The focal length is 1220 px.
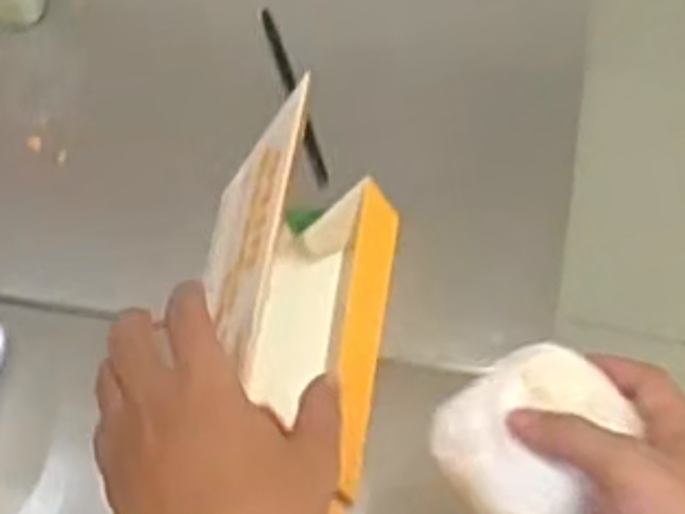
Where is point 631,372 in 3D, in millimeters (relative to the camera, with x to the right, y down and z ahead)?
(126, 51, 542)

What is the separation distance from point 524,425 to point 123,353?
17.0 cm

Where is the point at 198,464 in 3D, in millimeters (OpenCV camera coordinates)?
(-52, 75, 439)

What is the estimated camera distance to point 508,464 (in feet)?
1.702

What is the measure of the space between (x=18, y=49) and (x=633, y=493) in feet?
1.672

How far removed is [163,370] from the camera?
48.0 cm

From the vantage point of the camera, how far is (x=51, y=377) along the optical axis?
0.702 metres

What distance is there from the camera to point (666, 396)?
20.86 inches

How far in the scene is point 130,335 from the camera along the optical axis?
20.02 inches

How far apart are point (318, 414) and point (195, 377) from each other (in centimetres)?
6.1

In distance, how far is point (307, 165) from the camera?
2.428 ft

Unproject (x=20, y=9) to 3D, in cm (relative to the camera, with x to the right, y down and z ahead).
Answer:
(-21.1, -16.2, 78.7)

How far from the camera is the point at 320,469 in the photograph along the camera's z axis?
484 mm

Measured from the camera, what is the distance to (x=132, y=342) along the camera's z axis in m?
0.502

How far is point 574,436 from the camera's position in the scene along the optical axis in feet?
1.641
